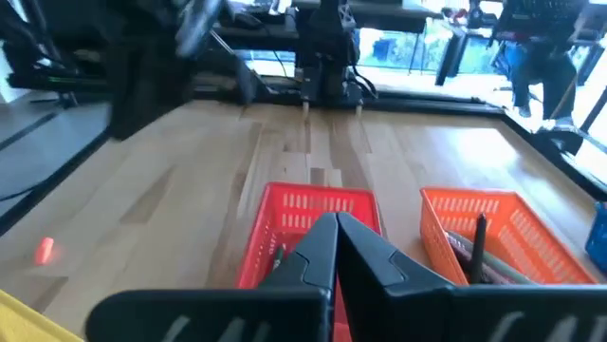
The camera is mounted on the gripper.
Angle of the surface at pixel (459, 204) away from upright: 13°
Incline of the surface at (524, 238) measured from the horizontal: 80°
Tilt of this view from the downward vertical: 55°
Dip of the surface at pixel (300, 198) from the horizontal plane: 78°
